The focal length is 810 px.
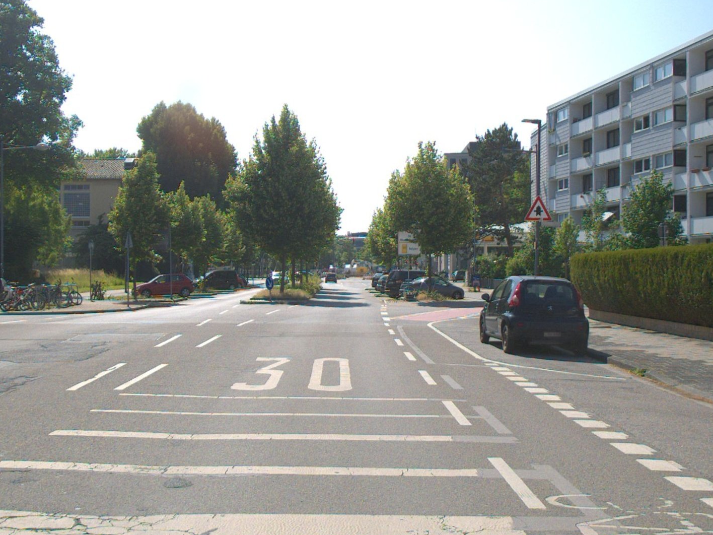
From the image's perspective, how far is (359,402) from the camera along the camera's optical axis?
9.62 m

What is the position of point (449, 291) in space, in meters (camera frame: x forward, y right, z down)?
(46.56, 5.31, 1.33)

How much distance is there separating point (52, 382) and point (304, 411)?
4.18m

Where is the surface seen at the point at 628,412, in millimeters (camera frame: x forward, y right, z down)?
(9108, 3016, 1536)

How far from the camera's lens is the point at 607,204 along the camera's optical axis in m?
59.4

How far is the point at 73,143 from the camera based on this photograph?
175ft

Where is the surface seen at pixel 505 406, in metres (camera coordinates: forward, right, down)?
(9.44, 1.73, 1.53)

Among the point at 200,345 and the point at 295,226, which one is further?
the point at 295,226

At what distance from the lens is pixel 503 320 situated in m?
16.2

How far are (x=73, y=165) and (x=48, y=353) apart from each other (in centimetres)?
4315

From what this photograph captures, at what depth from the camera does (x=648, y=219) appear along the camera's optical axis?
4283cm

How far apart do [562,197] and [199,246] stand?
29.5 m

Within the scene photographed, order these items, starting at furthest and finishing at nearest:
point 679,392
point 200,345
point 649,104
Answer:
point 649,104, point 200,345, point 679,392

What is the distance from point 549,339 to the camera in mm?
15606

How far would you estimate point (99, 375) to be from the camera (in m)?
11.7

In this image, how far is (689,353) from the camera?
48.7ft

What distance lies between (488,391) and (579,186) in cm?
5691

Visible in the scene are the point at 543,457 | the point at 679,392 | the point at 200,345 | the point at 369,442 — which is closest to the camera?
the point at 543,457

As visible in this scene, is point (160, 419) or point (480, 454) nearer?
point (480, 454)

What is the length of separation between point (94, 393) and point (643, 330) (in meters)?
14.2

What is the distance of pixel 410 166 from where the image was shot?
141ft

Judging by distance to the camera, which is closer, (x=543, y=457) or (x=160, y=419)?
(x=543, y=457)

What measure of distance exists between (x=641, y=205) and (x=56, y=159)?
1449 inches
